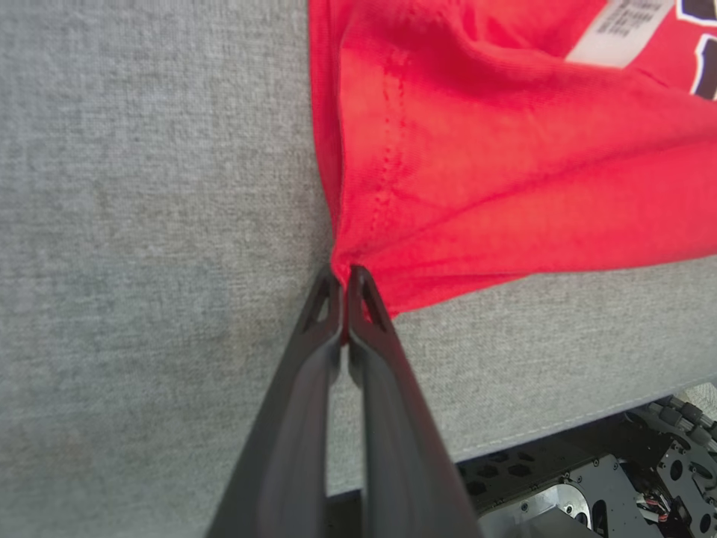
how far away is point (401, 210) from the camera in this shot
[metres]
0.106 m.
How far is point (401, 210) located from point (134, 489)? [metres]
Looks like 0.103 m.
What's the depth to point (193, 495)? [metres]
0.097 m, roughly.
Which is closer: point (477, 336), point (134, 489)?
point (134, 489)
